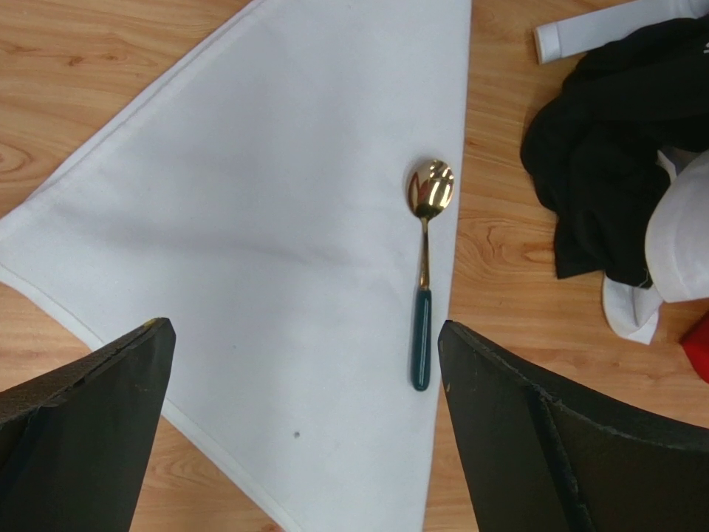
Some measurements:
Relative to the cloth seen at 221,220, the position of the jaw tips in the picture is lower.
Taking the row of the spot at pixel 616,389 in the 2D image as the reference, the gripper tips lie above it.
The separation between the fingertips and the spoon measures 263 millimetres.
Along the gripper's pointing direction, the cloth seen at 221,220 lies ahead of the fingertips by 161 millimetres.
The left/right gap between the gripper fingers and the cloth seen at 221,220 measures 62 millimetres to the left.
